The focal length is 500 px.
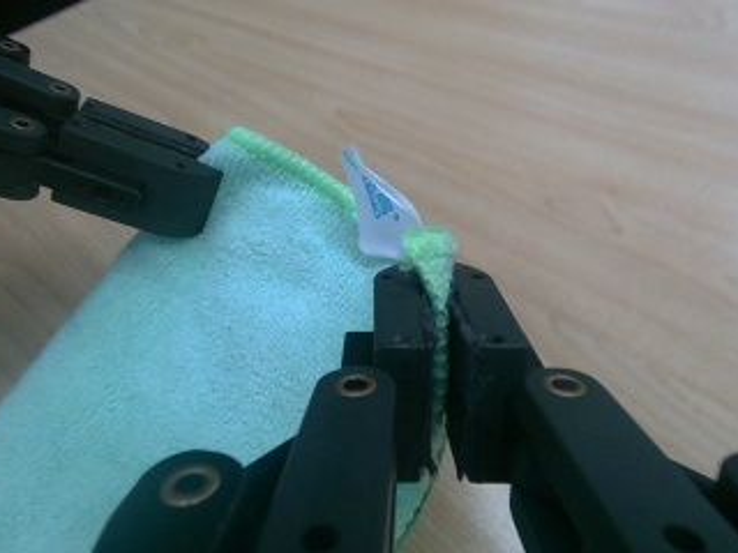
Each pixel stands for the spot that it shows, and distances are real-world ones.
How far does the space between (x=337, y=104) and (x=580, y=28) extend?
0.148 m

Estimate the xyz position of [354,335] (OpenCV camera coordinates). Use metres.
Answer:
(-0.003, 0.010, 0.088)

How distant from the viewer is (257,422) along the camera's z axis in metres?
0.103

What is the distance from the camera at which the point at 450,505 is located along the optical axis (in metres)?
0.136

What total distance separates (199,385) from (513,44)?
0.856 ft

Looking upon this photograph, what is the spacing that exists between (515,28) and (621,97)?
0.091 meters

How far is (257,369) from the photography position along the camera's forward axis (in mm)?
112

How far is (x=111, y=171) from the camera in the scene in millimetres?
134

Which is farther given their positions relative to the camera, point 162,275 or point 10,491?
point 162,275

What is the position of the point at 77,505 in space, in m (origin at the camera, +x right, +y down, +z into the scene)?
(-0.061, 0.048, 0.107)

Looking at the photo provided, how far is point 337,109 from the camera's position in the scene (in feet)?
0.884

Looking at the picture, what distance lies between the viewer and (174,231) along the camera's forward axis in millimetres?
135

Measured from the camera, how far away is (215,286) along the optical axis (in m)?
0.130

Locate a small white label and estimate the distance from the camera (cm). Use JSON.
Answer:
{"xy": [379, 213], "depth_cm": 10.9}

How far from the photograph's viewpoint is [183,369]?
0.120m

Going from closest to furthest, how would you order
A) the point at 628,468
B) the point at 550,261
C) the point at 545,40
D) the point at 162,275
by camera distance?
the point at 628,468
the point at 162,275
the point at 550,261
the point at 545,40

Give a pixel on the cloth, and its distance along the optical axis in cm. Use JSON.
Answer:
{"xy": [176, 355], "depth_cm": 12.3}

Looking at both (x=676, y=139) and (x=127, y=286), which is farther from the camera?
(x=676, y=139)

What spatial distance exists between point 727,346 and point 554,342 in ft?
0.170
